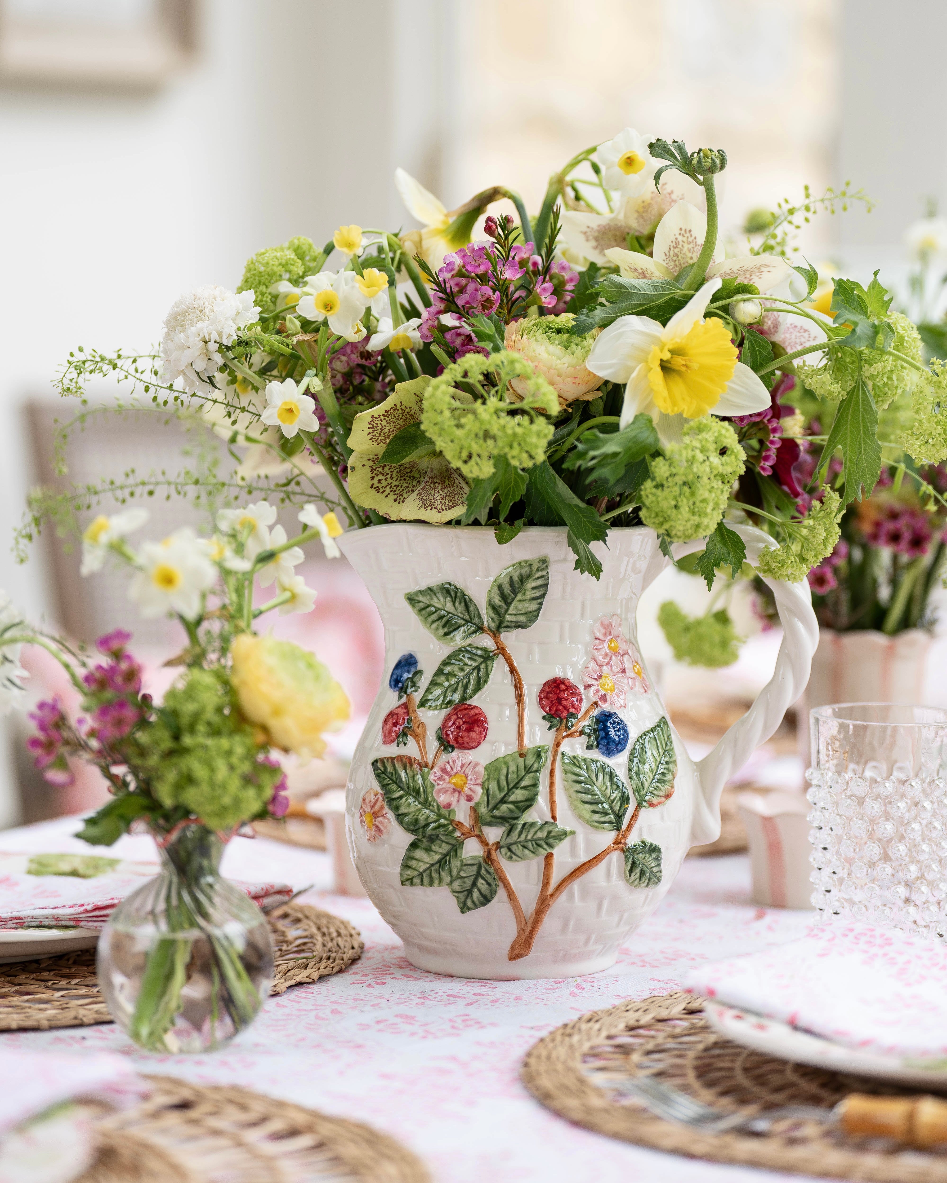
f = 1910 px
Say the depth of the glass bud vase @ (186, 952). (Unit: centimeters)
Somewhere near 80.1 centimeters.
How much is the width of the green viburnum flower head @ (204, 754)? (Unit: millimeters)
Somewhere near 62 millimeters.
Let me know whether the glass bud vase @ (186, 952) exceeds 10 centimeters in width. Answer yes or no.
No
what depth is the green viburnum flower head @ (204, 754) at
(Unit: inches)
I'd estimate 30.8 inches.
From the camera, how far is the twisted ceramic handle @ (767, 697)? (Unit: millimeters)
Its depth is about 977 millimeters.
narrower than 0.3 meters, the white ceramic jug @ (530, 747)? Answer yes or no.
Yes
